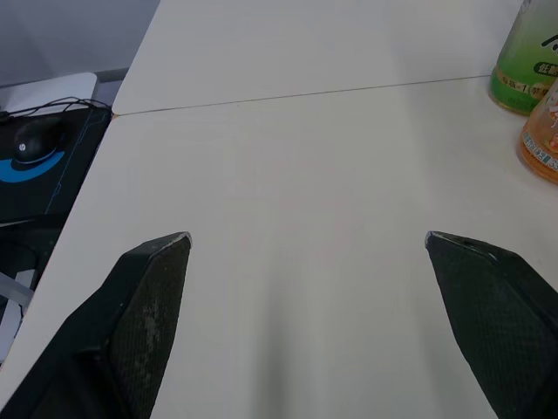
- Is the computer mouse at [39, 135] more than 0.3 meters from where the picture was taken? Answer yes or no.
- Yes
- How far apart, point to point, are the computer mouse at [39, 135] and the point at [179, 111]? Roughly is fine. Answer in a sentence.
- It's about 0.55 meters.
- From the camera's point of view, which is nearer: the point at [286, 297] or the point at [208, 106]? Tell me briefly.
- The point at [286, 297].
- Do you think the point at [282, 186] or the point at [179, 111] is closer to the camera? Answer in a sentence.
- That would be the point at [282, 186].
